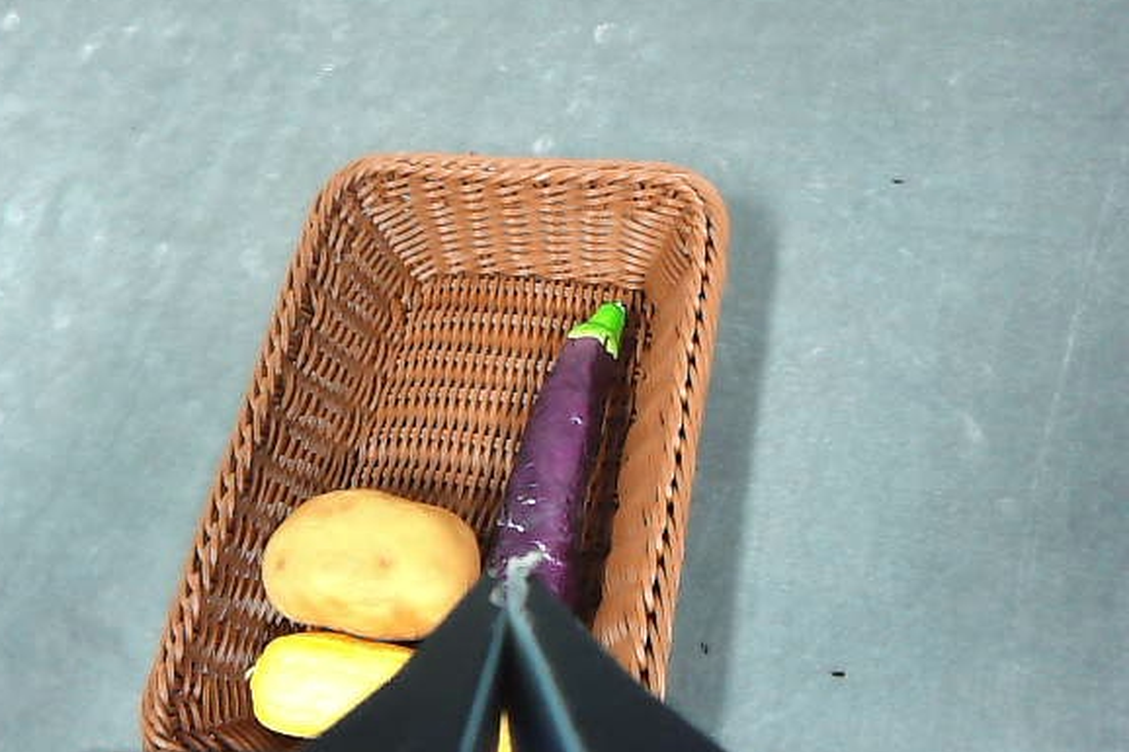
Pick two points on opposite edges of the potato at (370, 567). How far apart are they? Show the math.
Physical size ≈ 5.4 cm
Opposite edges: (356, 633), (386, 494)
Size in the image = √((386 - 356)² + (633 - 494)²) = 142 px
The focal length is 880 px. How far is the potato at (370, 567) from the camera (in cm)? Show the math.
Depth = focal length × physical size / size in the image = 880 × 5.4 / 142 = 33.5 cm
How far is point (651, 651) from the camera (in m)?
0.310
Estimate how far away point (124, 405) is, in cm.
46.1
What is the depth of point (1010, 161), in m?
0.428
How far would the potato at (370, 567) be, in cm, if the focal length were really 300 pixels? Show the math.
Depth = focal length × physical size / size in the image = 300 × 5.4 / 142 = 11.4 cm
